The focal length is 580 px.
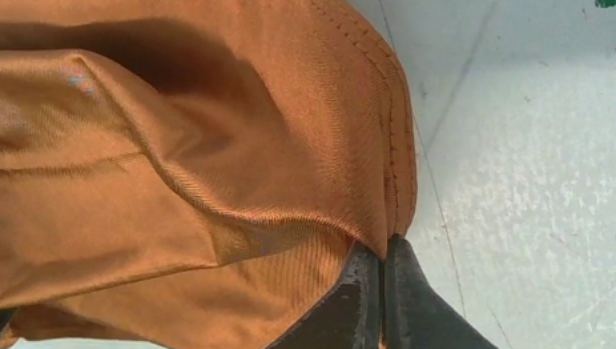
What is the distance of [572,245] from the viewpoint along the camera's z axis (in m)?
0.183

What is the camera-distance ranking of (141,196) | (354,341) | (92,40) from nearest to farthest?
(354,341), (92,40), (141,196)

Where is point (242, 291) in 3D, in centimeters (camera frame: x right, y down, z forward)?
(-3.0, 5.6, 28.0)

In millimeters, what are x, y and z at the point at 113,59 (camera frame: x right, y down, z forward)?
(-78, -47, 248)

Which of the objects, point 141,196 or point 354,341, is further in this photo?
point 141,196

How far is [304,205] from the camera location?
209mm

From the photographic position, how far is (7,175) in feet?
1.022

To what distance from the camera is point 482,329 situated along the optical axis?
219mm

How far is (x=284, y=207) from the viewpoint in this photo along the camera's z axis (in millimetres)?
212

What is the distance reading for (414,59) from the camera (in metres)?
0.183

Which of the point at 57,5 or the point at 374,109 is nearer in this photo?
the point at 374,109

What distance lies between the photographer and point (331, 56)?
7.63 inches

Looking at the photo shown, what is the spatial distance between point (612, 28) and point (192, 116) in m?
0.154

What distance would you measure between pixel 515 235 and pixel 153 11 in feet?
0.521

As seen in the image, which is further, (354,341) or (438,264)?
(438,264)

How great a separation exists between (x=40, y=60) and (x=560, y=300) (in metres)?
0.224

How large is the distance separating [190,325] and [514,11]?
9.06 inches

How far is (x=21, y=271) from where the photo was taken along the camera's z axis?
1.069 ft

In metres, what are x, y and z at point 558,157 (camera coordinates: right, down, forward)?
(0.079, -0.005, 0.172)

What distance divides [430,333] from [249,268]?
0.630 ft

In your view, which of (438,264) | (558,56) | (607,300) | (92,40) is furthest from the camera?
(92,40)

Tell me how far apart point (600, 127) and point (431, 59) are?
0.056 m

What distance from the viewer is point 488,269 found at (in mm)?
205
